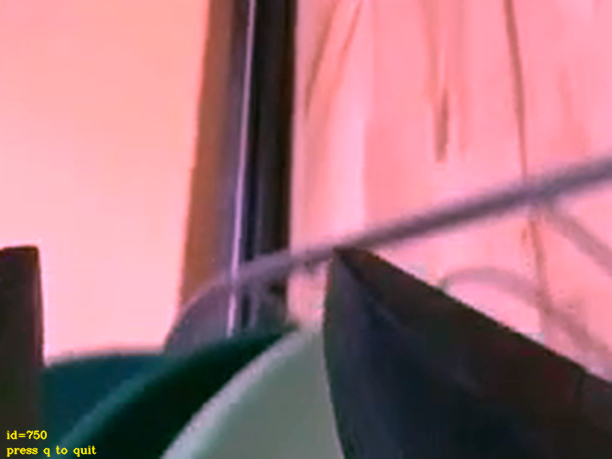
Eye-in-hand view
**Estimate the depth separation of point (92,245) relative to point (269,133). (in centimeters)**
13.1

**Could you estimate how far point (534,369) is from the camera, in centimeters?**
8.2

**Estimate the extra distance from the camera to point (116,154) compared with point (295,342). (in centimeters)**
52.1

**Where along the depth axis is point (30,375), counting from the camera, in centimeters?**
8.9

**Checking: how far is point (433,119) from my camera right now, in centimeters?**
49.2

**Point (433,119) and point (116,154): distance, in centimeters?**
31.1

